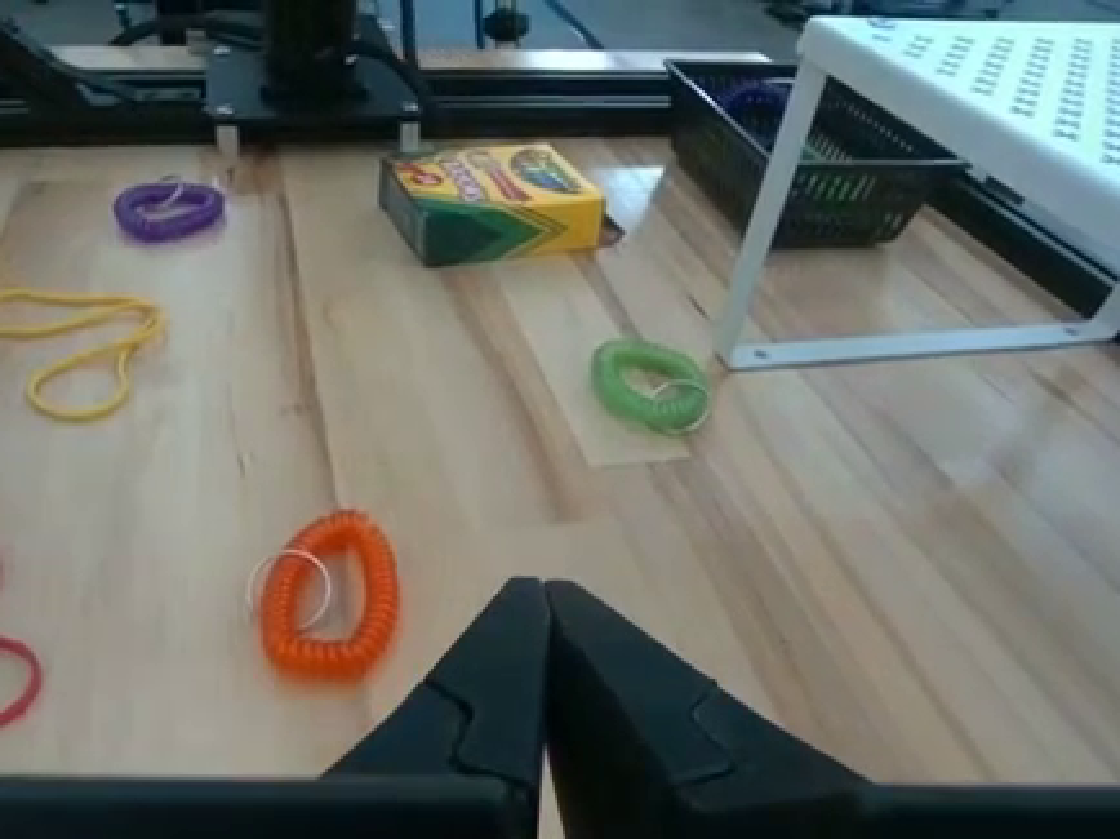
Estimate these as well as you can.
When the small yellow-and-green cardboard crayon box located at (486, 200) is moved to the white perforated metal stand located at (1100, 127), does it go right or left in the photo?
right

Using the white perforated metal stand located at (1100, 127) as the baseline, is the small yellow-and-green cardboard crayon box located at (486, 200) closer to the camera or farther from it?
farther

